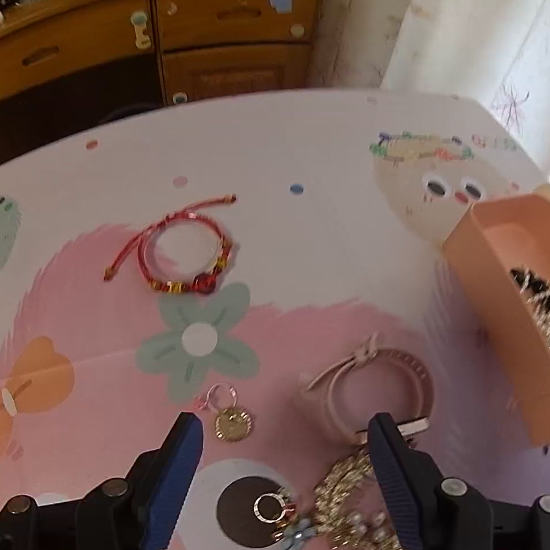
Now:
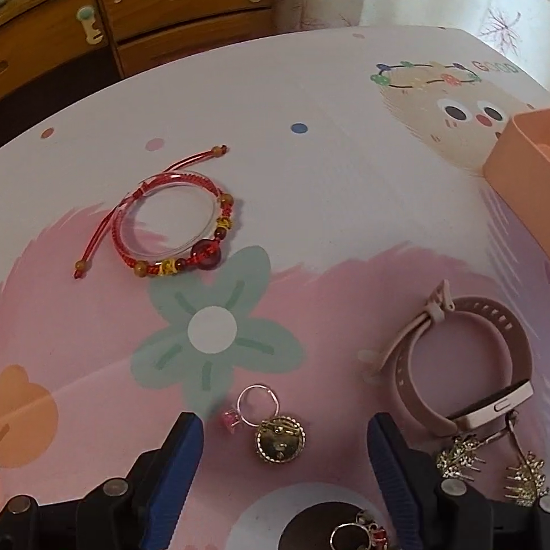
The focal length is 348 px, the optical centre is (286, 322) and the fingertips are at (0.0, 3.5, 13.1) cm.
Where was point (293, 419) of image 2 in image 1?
[244, 412]
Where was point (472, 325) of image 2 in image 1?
[394, 369]
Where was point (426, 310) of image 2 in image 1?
[354, 352]
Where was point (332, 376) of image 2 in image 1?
[277, 387]
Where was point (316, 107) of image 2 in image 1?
[314, 171]
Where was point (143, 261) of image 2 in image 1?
[158, 279]
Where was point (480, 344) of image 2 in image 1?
[400, 384]
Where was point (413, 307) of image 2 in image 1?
[349, 348]
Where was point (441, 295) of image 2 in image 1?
[368, 344]
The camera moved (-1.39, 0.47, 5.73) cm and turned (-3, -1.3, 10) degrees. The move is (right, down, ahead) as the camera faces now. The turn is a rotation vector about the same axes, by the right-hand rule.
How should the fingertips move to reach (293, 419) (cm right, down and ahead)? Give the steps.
Match in image 1: (244, 412)
Lens distortion: small
Without the rotation = (244, 412) rotated by (3, 1.3, -10) degrees = (267, 398)
Disparity in x = 267 − 293 = -26 px
Pixels from centre = 267 − 286 = -19 px
Depth = (focal length × move right − pixels from centre × move ahead) ÷ disparity = (348 × (-1.39) − (-19) × 5.73) ÷ (-26) = (-483.72 − (-108.87)) ÷ (-26) = -374.85 ÷ (-26) = 14.4 cm
Right of the camera = (x − centre x) × depth ÷ focal length = (293 − 286) × 14.4 ÷ 348 = 0.3 cm
Down from the camera = (y − centre y) × depth ÷ focal length = (419 − 322) × 14.4 ÷ 348 = 4.0 cm
From the fingertips = (right, down, depth) − fingertips = (0.3, 4.0, 14.4) − (0.0, 3.5, 13.1) = (0.3, 0.5, 1.3) cm
Between the fingers? maybe
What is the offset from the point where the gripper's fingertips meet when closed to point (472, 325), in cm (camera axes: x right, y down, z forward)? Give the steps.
Match in image 1: (394, 369)
Lens distortion: too large to triangulate
Estimated depth ≈ 15.1 cm
Right of the camera ≈ 9.0 cm
Down from the camera ≈ 0.2 cm
From the fingertips = (right, down, depth) − fingertips = (9.0, 0.2, 15.1) − (0.0, 3.5, 13.1) = (9.0, -3.3, 2.0) cm
Between the fingers? no
